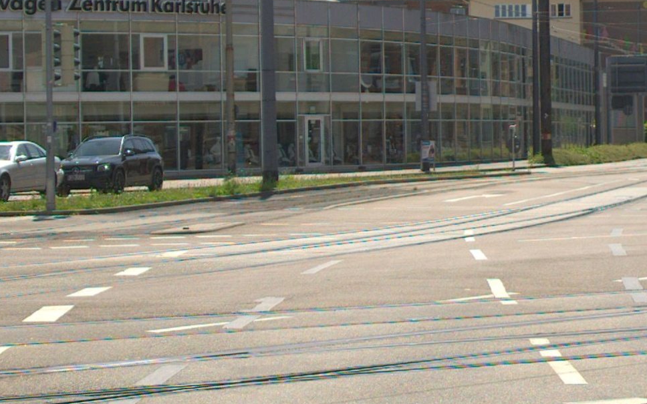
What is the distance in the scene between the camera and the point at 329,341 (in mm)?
15522

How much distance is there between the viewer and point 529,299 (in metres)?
19.4

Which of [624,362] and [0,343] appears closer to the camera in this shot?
[624,362]

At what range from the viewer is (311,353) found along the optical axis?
1481cm

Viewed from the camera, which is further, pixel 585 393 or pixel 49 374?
pixel 49 374

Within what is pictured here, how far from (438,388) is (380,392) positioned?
33 cm

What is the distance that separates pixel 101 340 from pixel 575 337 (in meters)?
3.30

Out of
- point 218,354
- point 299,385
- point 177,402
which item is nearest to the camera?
point 177,402

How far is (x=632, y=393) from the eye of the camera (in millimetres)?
12099

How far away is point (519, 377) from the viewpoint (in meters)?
13.0

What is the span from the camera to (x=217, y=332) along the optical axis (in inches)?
650

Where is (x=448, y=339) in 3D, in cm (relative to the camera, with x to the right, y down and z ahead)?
(86, 93, 1570)

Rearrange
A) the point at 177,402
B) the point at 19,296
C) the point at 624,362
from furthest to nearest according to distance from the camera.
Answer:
1. the point at 19,296
2. the point at 624,362
3. the point at 177,402

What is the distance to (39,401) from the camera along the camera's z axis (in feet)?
40.2

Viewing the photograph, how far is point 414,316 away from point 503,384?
4.95 m

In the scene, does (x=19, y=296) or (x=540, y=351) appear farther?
(x=19, y=296)

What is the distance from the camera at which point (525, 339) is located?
1559cm

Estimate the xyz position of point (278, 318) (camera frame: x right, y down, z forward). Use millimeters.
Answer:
(-341, 877, 17392)

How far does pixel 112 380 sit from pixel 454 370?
2029 millimetres

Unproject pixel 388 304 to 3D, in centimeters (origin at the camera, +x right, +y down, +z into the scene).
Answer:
(53, 84, 1889)

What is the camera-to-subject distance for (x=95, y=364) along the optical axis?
14.3 meters

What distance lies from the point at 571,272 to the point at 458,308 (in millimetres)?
4178

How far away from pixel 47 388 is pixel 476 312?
564 centimetres
